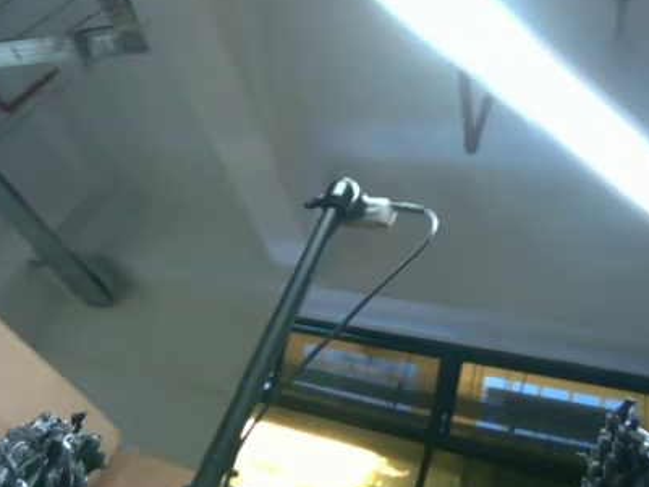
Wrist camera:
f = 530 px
Q1. Which is closer to the camera if you compare pixel (363, 264) and pixel (28, 178)?
A1. pixel (363, 264)

Q2. Which is closer to the camera if you compare pixel (402, 471) and pixel (635, 233)?
A2. pixel (635, 233)

Q3. Which is closer to the camera if you compare pixel (285, 12) and pixel (382, 465)?
A3. pixel (285, 12)

Q4. Find the depth of pixel (424, 453). Roughly is fine.
A4. 3.1 meters

